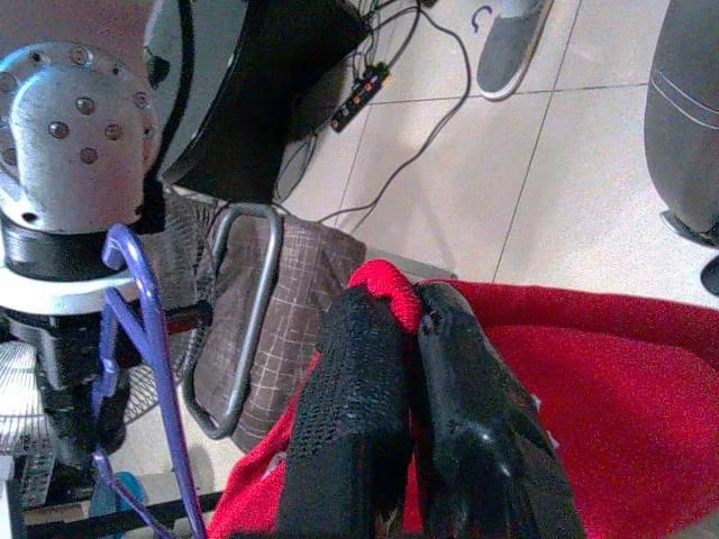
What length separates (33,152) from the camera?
164mm

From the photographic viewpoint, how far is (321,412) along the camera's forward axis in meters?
0.061

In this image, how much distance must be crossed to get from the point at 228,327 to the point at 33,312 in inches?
25.91

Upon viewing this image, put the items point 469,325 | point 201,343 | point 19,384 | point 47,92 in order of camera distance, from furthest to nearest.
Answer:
point 201,343 > point 19,384 > point 47,92 > point 469,325

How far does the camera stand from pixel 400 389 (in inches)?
2.45

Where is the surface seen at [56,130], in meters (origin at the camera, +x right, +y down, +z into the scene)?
(-0.110, -0.050, 0.165)

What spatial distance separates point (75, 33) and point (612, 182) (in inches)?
33.03

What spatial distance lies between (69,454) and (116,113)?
6.58 inches

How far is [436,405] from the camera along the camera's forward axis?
0.061 meters

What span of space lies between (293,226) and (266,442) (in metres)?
0.652

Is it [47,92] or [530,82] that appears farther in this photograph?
[530,82]

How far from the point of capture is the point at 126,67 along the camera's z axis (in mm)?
180

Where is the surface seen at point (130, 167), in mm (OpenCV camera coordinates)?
(-96, -43, 191)

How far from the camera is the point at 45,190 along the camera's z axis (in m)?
0.172

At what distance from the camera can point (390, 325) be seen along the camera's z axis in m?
0.073

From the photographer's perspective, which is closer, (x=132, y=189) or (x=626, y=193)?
(x=132, y=189)

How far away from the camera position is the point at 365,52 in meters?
1.328

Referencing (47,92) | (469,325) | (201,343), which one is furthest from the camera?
(201,343)

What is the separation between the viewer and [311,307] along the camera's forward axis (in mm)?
747

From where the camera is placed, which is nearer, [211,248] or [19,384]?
[19,384]

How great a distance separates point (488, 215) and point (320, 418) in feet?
3.086

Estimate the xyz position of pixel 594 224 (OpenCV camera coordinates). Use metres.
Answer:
(0.415, -0.081, 0.801)

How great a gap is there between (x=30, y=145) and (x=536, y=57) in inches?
38.85
